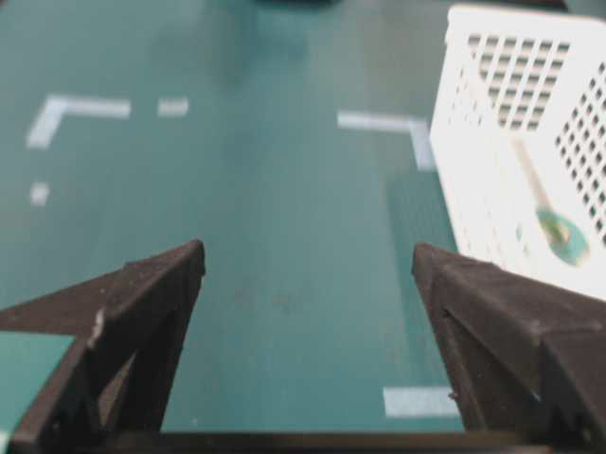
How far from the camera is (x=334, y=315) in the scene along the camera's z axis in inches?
16.69

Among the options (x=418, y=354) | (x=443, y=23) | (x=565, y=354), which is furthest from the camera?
(x=443, y=23)

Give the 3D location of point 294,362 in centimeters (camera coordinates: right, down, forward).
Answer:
(-0.3, 8.1, 39.4)

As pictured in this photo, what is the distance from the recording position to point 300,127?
1.870ft

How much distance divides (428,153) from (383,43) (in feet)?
0.64

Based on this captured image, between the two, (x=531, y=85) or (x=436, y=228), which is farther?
(x=531, y=85)

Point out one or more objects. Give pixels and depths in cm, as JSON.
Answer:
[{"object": "tape", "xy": [418, 402], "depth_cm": 38.4}]

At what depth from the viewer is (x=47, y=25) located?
64.8 cm

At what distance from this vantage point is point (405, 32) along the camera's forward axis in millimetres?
718

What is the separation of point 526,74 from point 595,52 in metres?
0.06

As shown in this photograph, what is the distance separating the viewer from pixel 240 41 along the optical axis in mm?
667

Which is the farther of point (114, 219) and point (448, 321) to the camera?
point (114, 219)

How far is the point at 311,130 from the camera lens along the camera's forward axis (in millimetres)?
568

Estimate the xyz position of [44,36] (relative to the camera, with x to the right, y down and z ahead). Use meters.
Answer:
(-0.261, -0.205, 0.632)

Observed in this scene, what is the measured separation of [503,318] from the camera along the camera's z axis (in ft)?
0.34

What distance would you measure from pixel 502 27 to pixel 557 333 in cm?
47.7

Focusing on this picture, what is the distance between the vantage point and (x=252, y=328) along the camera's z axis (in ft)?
1.34

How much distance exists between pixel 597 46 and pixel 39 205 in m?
0.47
